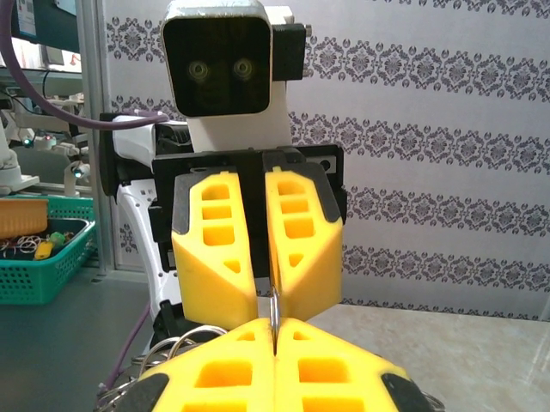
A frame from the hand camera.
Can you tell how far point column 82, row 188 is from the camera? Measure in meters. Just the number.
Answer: 1.117
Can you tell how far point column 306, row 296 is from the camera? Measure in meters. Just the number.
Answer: 0.103
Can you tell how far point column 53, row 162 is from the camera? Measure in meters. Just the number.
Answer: 1.202
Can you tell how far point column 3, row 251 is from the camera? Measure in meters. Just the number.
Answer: 0.572
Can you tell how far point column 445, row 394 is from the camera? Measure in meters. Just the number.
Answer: 0.505
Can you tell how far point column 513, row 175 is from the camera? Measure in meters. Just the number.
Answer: 0.675
